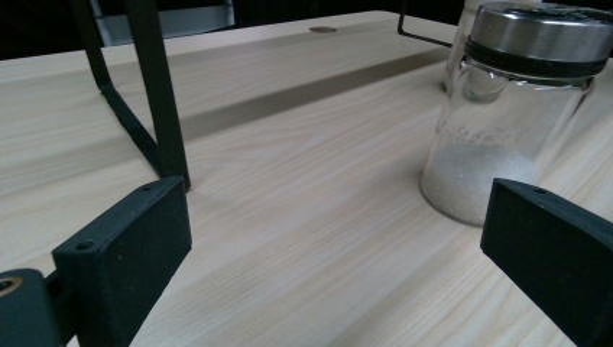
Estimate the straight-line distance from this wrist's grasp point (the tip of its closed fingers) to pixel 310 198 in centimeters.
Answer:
11.7

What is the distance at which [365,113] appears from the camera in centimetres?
34.1

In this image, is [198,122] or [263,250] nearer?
[263,250]

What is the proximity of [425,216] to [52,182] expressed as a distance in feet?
0.888

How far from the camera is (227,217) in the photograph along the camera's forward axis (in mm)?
210

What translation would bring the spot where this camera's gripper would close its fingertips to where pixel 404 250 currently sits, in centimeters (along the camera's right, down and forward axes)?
(5.1, 4.1, 8.2)

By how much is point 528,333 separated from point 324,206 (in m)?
0.133

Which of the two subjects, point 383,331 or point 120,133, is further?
point 120,133

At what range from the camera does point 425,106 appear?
365 millimetres

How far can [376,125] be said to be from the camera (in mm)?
323

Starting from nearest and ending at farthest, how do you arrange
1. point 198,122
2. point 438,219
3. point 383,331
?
point 383,331
point 438,219
point 198,122

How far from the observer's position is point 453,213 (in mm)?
216

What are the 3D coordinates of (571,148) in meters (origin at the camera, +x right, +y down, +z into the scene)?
(0.257, -0.025, 0.302)

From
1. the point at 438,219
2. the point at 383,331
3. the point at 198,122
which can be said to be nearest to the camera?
the point at 383,331

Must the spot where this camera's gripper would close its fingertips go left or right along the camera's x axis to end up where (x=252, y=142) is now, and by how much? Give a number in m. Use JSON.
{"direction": "left", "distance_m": 0.059}

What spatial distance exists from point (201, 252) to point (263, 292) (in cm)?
4.7

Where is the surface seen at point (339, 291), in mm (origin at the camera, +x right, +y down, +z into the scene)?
(18, 64, 171)

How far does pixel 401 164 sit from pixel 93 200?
23.7 centimetres

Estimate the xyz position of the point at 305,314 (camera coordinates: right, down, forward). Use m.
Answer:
(0.000, 0.071, 0.159)

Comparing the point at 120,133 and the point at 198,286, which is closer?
the point at 198,286

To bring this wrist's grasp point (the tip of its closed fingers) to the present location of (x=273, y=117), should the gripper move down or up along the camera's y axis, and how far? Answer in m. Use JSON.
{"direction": "up", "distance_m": 0.065}

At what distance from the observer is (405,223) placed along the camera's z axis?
215mm

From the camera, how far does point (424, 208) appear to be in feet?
0.744

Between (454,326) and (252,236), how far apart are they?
12.3 cm

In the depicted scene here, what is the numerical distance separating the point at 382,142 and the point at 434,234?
114 mm

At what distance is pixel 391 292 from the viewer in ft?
0.567

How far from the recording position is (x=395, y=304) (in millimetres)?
168
